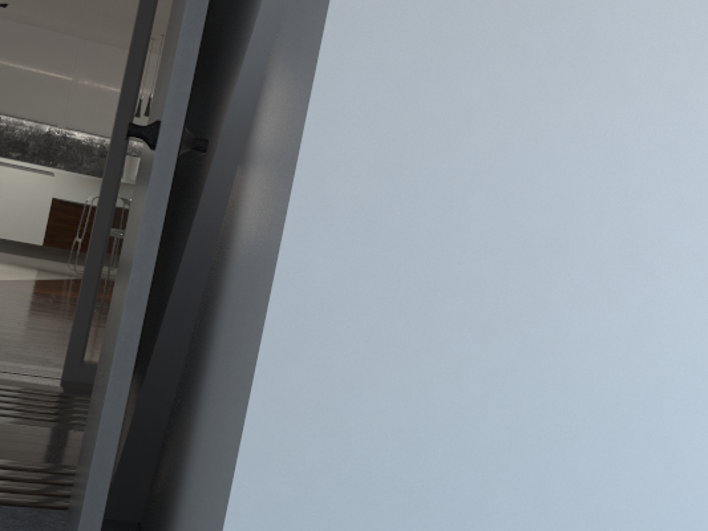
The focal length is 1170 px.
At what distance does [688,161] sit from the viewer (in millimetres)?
1822

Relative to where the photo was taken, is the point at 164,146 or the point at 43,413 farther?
the point at 43,413

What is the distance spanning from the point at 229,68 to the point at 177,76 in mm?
293

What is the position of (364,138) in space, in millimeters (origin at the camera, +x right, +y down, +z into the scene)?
(16, -185, 1703)

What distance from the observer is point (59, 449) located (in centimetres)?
387

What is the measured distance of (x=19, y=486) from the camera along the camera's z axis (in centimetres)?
332

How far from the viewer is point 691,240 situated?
1832 mm

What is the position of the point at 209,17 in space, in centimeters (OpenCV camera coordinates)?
(-37, -63, 300)

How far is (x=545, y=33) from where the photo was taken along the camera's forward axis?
69.1 inches

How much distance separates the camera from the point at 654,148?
1.81 metres

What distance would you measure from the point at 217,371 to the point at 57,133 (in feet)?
39.7

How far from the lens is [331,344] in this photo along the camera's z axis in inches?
67.4

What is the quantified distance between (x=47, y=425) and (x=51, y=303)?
4.44 m

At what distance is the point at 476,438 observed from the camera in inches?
69.7

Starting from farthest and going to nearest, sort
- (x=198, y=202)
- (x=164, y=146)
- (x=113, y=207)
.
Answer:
(x=113, y=207), (x=198, y=202), (x=164, y=146)

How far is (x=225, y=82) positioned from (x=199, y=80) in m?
0.44

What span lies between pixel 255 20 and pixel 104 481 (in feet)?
3.02

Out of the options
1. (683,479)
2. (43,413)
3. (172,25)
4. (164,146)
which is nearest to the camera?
(683,479)

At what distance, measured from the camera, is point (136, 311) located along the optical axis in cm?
223

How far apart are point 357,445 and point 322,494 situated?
87 millimetres

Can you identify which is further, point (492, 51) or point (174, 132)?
point (174, 132)

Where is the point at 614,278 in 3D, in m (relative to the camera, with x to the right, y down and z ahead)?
(0.41, 0.02, 1.81)

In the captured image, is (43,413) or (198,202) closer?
(198,202)
